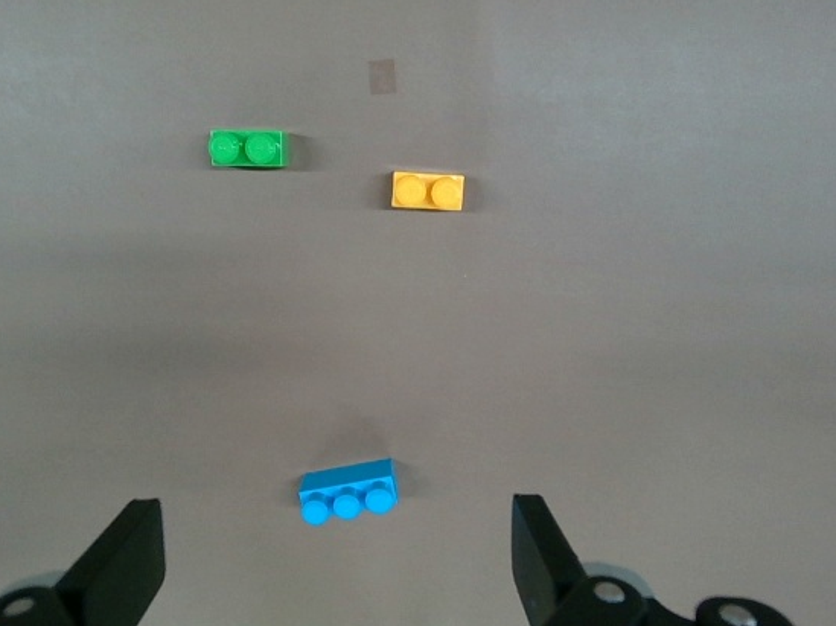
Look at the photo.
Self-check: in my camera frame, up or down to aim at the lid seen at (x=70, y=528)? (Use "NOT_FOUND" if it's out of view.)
NOT_FOUND
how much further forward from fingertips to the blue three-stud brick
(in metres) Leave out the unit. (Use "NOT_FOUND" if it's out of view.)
0.407
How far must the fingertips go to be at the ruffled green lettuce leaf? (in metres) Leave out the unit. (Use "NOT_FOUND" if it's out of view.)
NOT_FOUND
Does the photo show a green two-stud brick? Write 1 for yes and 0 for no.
1
